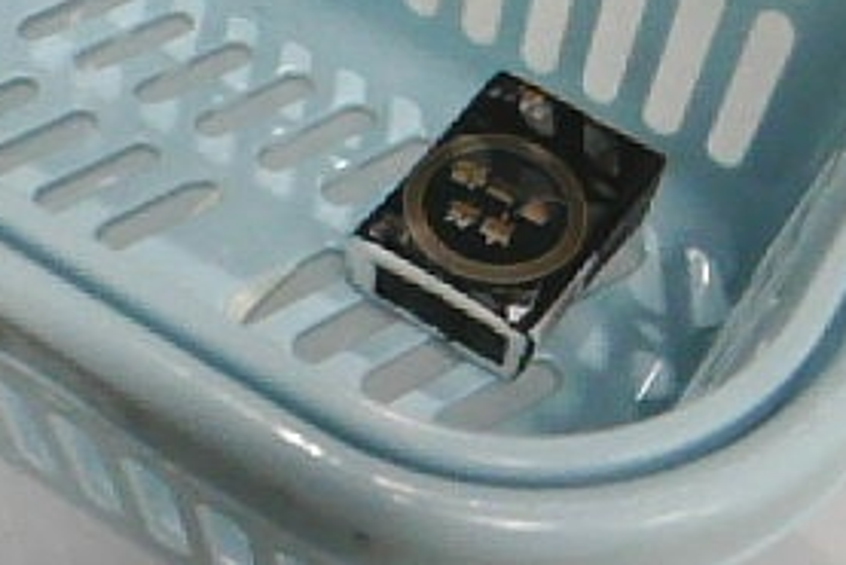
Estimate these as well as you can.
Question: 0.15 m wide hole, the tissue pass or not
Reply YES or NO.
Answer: YES

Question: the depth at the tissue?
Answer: Roughly 0.392 m

